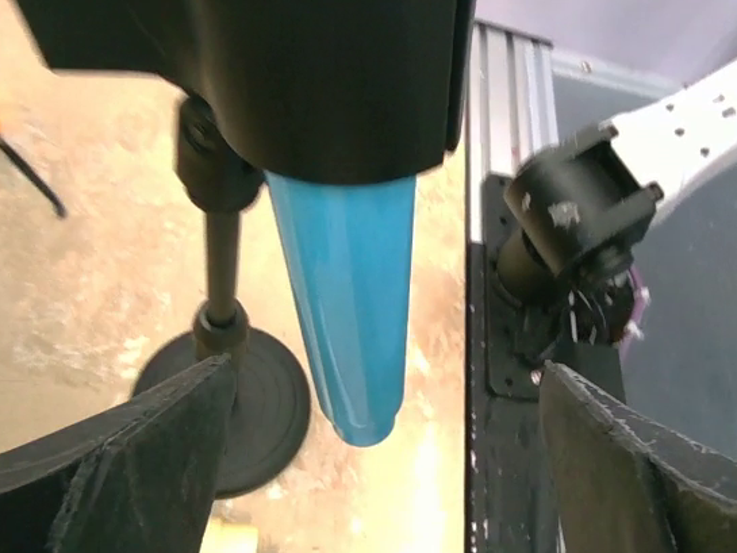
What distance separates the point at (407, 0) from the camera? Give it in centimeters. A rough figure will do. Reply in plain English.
The point at (407, 0) is at a depth of 9 cm.

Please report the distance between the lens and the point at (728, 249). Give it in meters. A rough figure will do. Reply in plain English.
From the lens, the point at (728, 249) is about 0.52 m away.

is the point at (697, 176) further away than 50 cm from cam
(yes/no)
no

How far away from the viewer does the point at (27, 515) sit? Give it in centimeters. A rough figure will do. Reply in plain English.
The point at (27, 515) sits 7 cm from the camera.

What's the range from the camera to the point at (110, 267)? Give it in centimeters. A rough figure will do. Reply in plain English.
The point at (110, 267) sits 41 cm from the camera.

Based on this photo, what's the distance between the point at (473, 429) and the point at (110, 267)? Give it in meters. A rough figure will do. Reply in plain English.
The distance separating the point at (473, 429) and the point at (110, 267) is roughly 0.27 m.

